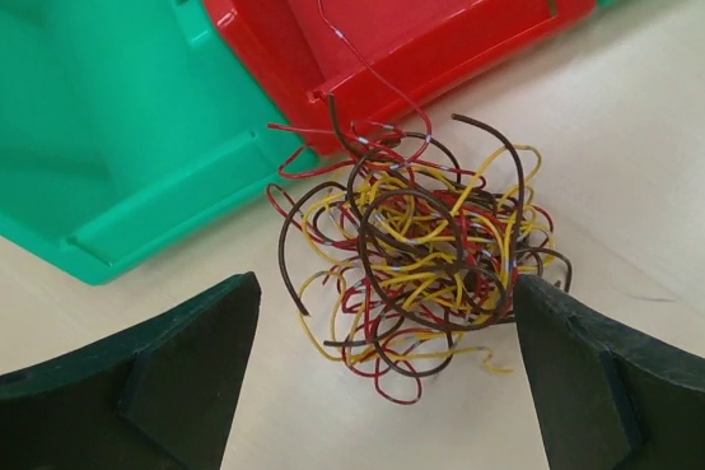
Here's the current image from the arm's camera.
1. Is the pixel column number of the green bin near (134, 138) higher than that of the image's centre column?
no
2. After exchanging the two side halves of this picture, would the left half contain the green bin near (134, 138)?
no
